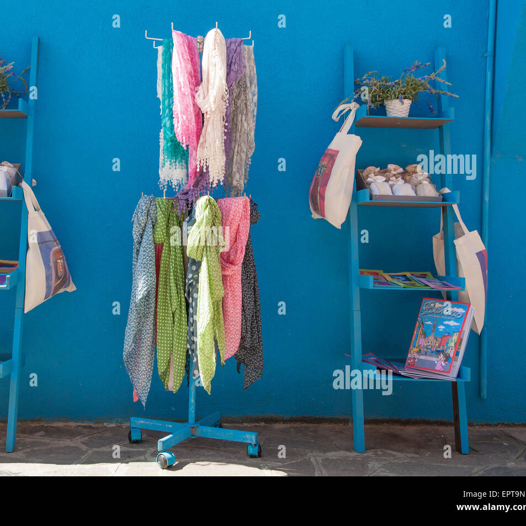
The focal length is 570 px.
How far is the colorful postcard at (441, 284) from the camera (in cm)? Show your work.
Opposite edges: (413, 276), (461, 290)
Actual size: about 27.0 cm
Size in the image = sqrt((461 - 413)^2 + (290 - 276)^2) = 50 px
Depth = focal length * actual size / size in the image = 570 * 27.0 / 50 = 307.8 cm
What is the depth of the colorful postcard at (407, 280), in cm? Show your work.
Opposite edges: (382, 274), (426, 286)
Actual size: about 25.5 cm
Size in the image = sqrt((426 - 382)^2 + (286 - 274)^2) = 46 px
Depth = focal length * actual size / size in the image = 570 * 25.5 / 46 = 316.0 cm
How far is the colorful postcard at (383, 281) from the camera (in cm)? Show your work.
Opposite edges: (372, 283), (394, 284)
Actual size: about 11.8 cm
Size in the image = sqrt((394 - 372)^2 + (284 - 283)^2) = 22 px
Depth = focal length * actual size / size in the image = 570 * 11.8 / 22 = 305.7 cm
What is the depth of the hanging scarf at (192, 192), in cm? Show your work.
Opposite edges: (208, 174), (176, 209)
Actual size: about 23.9 cm
Size in the image = sqrt((208 - 176)^2 + (209 - 174)^2) = 47 px
Depth = focal length * actual size / size in the image = 570 * 23.9 / 47 = 289.9 cm
